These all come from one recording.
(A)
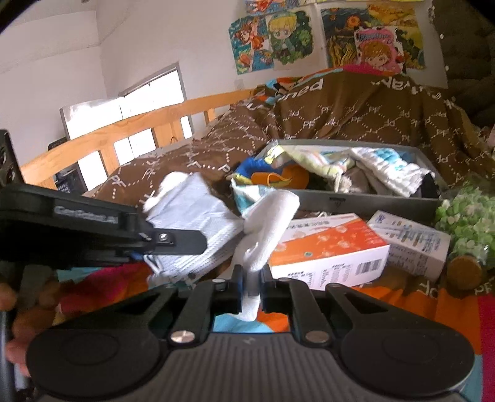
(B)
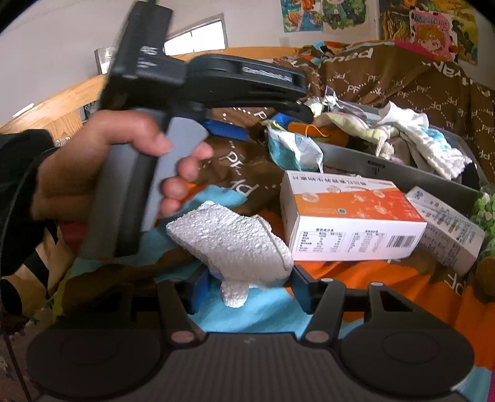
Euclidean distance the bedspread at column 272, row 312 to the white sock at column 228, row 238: 60 millimeters.
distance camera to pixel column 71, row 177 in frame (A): 1527 millimeters.
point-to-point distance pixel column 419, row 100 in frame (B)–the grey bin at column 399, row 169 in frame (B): 406 millimeters.
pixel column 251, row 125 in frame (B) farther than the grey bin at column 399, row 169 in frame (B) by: 129 millimeters.
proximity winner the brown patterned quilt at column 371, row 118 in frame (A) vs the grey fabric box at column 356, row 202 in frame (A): The grey fabric box.
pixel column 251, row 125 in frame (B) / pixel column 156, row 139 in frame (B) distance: 265 millimeters.
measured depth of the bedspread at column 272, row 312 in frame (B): 146 millimeters.
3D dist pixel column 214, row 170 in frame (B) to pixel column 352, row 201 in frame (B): 166 millimeters.
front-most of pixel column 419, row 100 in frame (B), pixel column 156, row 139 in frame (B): Pixel column 156, row 139 in frame (B).
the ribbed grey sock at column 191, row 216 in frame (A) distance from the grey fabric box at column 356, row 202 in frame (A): 219 millimeters.
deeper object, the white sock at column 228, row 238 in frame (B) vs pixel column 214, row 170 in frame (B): Pixel column 214, row 170 in frame (B).
